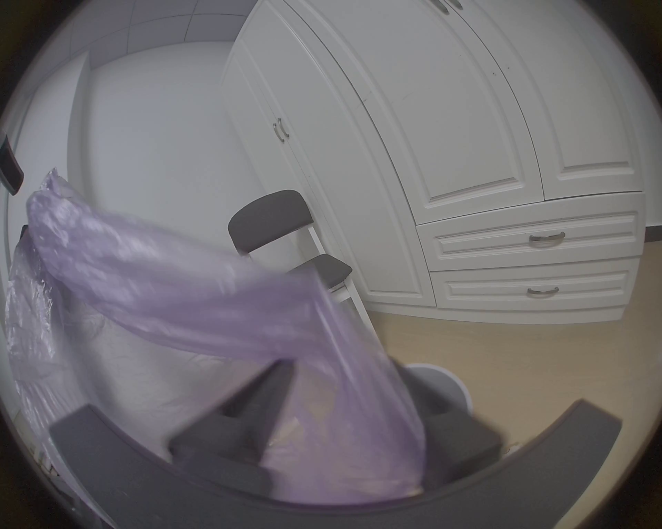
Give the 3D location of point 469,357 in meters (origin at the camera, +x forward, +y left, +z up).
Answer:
(0.476, -0.478, -0.318)

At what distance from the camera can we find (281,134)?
707 millimetres

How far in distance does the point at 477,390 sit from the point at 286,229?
934 mm

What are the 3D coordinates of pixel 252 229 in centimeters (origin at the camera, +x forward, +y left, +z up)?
(76.6, 35.9, 16.1)

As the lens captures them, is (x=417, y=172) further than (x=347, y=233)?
No

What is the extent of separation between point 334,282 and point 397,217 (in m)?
0.324

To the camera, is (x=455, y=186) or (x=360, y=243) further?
(x=360, y=243)

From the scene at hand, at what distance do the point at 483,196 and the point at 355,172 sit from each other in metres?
0.424

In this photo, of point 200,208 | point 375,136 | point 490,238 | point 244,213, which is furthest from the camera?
point 200,208

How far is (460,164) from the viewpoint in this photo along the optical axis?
14.80 inches

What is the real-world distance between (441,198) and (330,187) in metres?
0.435

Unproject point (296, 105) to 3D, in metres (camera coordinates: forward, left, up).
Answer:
(0.574, 0.142, 0.656)

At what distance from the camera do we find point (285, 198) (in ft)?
2.566

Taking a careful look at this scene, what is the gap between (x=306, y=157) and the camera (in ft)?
2.308

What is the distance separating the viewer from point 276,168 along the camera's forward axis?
2.836 feet

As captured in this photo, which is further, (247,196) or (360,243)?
(247,196)

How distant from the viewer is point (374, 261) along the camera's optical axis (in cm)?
77.5

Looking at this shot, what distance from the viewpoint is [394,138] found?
1.483 feet

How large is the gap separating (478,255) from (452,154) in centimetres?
31.0

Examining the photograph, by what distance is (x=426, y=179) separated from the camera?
462 mm

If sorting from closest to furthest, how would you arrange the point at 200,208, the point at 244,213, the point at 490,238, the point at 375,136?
the point at 490,238, the point at 375,136, the point at 244,213, the point at 200,208

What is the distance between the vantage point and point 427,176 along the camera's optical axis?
1.492 feet

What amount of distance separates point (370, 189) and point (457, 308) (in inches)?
22.49
